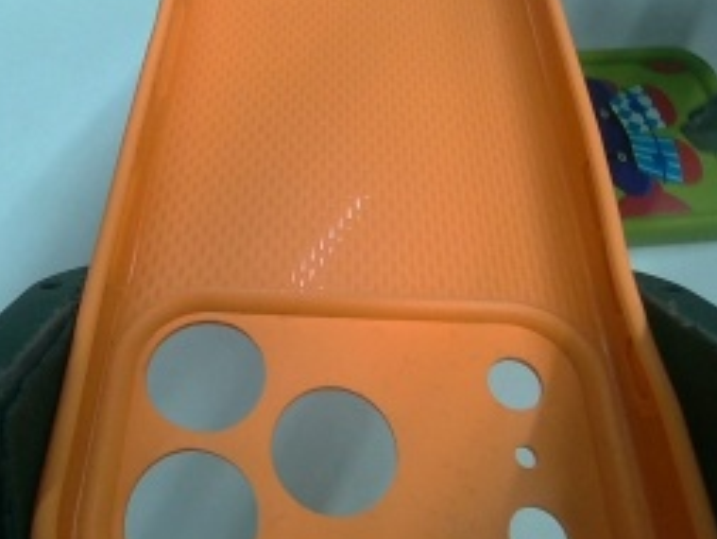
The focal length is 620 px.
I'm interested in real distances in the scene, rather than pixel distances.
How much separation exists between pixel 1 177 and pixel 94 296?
0.460 ft

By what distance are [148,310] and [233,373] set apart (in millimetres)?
91

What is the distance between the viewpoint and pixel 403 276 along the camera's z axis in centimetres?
9.4

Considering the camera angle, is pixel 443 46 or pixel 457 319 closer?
pixel 457 319

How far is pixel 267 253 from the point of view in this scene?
0.093m

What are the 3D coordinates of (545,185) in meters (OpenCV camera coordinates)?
(0.030, -0.014, 0.105)

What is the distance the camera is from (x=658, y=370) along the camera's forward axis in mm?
82

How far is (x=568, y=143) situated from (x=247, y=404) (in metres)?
0.109

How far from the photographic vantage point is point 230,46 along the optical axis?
4.85 inches

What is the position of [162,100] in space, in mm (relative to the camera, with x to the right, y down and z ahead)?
(-35, -30, 105)

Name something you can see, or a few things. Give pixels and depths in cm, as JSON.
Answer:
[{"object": "orange phone case", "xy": [347, 177], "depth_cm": 10.3}]

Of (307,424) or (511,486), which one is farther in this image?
(307,424)

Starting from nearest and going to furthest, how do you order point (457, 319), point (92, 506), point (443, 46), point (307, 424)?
point (92, 506) < point (457, 319) < point (443, 46) < point (307, 424)

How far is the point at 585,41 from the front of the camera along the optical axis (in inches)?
9.90

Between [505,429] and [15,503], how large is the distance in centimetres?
6.0

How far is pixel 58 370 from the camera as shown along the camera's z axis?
0.072 meters

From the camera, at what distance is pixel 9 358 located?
6.4 centimetres

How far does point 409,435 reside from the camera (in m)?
0.083
